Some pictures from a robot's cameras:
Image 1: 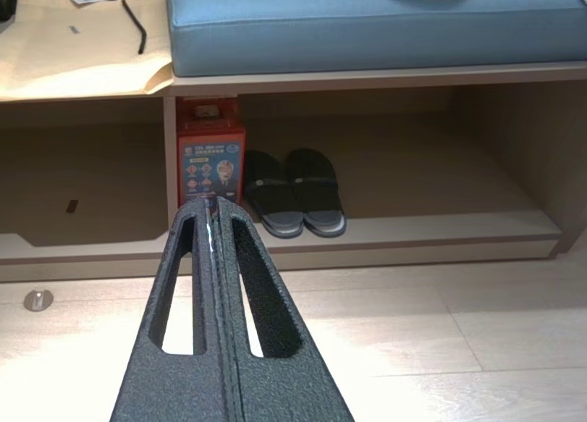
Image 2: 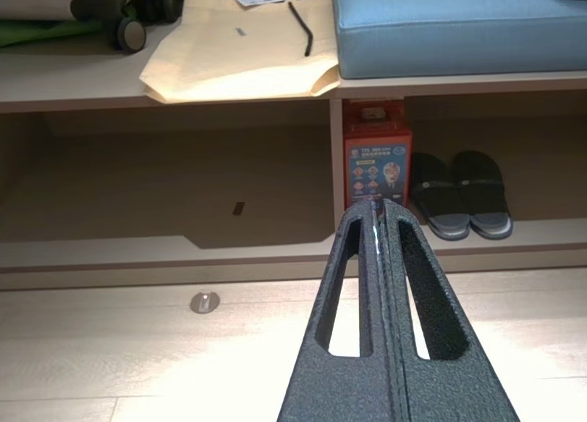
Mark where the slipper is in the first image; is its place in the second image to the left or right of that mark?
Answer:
right
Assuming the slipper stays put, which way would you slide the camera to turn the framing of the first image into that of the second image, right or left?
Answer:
left
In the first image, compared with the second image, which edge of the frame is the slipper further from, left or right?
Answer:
right
